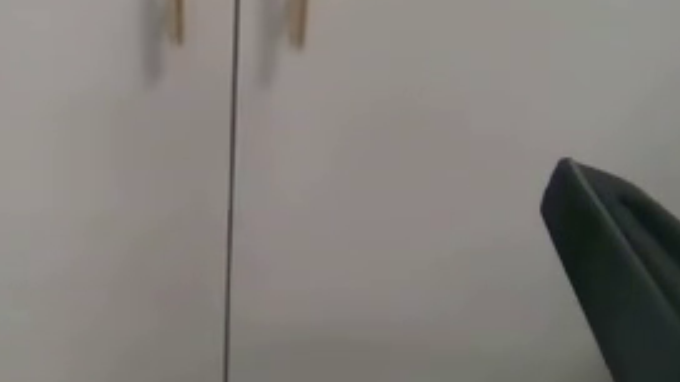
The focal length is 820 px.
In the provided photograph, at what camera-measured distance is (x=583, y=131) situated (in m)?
0.661

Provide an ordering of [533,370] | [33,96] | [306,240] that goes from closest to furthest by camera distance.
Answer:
[33,96], [306,240], [533,370]

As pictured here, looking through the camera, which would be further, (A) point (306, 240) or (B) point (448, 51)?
(A) point (306, 240)

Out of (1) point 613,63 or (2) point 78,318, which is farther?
(2) point 78,318

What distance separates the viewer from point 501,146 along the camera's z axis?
0.664 meters

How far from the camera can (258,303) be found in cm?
75.4

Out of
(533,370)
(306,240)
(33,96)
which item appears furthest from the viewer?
(533,370)

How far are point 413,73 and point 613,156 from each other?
0.581ft

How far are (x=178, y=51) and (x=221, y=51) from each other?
0.031 metres

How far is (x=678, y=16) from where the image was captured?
23.92 inches

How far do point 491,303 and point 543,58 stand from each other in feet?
0.818

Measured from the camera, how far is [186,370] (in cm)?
80.4

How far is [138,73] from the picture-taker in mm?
595

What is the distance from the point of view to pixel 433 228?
71.2 cm

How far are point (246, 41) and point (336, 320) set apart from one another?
30.3 centimetres

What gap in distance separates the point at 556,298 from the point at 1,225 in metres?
0.498

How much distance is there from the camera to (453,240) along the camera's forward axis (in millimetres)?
722

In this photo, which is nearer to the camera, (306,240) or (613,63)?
(613,63)

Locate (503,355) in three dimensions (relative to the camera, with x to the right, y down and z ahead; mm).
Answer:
(153, 160, 817)

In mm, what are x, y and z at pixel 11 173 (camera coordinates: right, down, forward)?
(-272, -15, 638)

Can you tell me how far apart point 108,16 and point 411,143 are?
0.823ft

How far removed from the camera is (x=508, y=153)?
2.192 ft

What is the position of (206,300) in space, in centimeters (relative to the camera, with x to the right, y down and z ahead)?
(-12.6, 10.3, 74.6)
